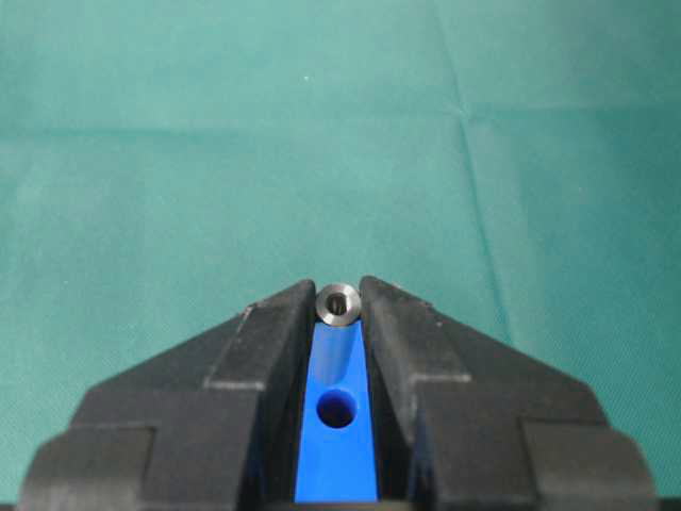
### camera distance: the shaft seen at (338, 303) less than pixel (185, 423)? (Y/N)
N.

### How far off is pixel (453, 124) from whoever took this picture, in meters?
0.300 m.

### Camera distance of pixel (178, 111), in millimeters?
294 mm.

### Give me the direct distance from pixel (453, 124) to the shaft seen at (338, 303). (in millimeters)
164 mm.

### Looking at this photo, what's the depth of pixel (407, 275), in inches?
10.5 in.

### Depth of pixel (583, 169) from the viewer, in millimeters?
293 mm.

